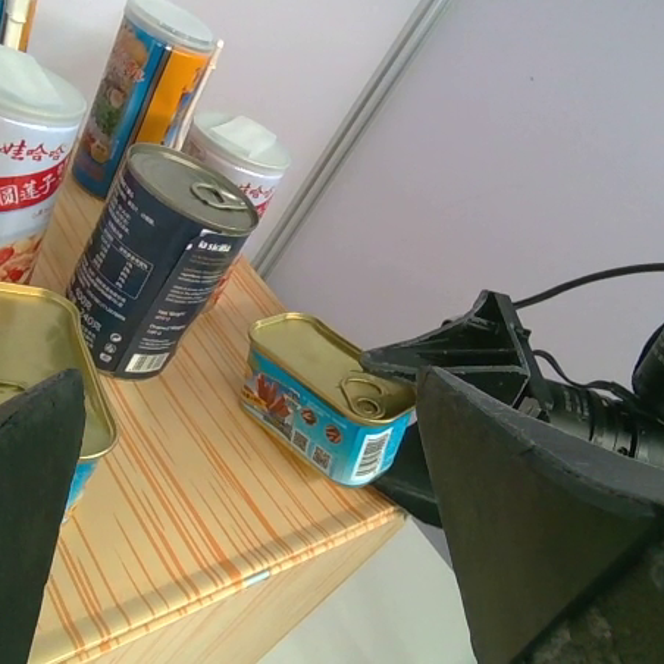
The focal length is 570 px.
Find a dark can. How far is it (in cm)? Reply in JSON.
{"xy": [175, 224], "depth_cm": 26.7}
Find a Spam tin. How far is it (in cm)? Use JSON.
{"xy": [343, 417], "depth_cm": 28.1}
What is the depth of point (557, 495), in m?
0.08
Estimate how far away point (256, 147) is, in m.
0.35
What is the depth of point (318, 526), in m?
0.29
